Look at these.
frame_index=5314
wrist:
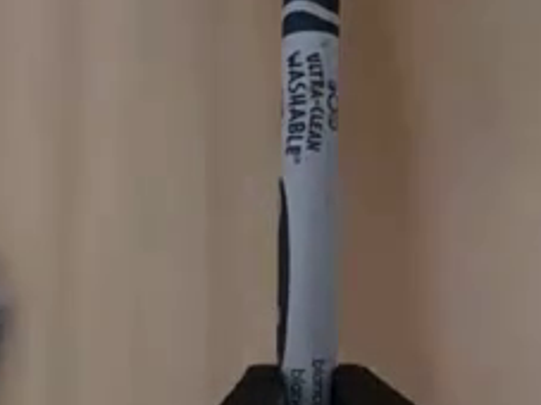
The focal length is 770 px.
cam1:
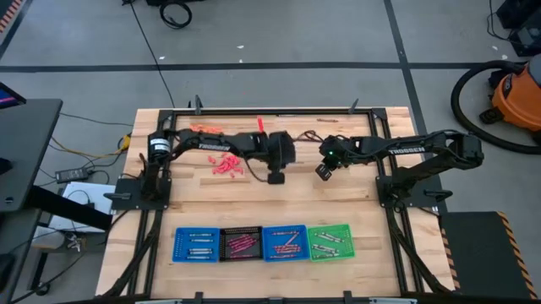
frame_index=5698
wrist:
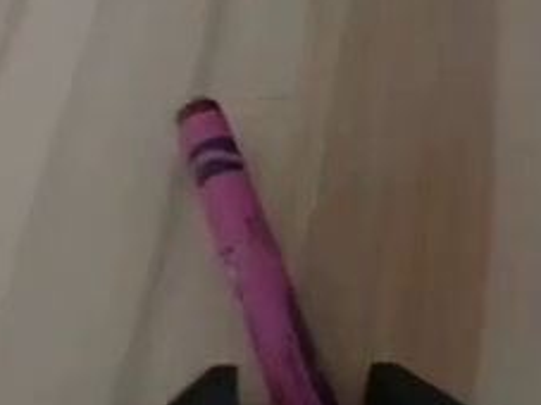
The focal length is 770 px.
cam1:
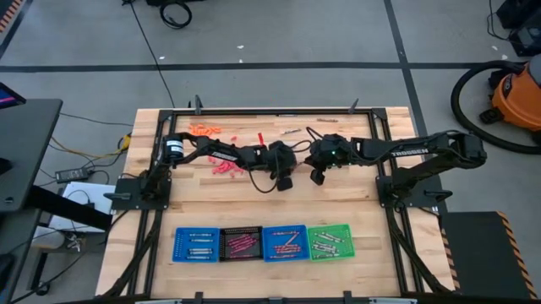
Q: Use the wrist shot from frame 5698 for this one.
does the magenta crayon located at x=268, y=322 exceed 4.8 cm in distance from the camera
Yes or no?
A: Yes.
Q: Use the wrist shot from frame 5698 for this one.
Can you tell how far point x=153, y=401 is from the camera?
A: 10.2 cm.
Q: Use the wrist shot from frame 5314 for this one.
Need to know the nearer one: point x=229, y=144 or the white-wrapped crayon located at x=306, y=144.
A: The white-wrapped crayon located at x=306, y=144.
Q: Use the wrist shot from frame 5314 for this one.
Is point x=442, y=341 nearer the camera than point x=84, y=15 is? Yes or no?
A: Yes.
